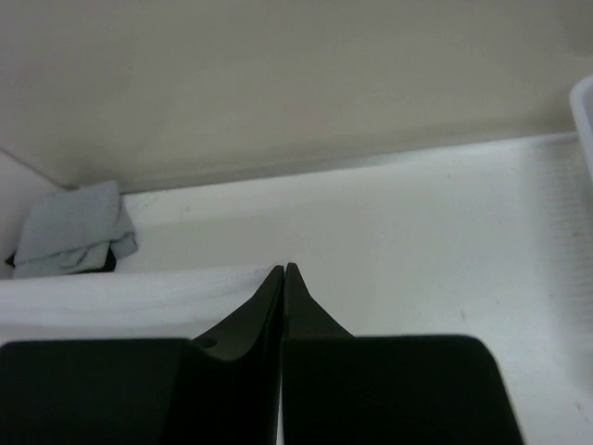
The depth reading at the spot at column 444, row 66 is 44 cm.
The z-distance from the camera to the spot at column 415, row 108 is 52 cm.
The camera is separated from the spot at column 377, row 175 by 59 cm.
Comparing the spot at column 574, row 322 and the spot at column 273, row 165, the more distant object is the spot at column 273, row 165.
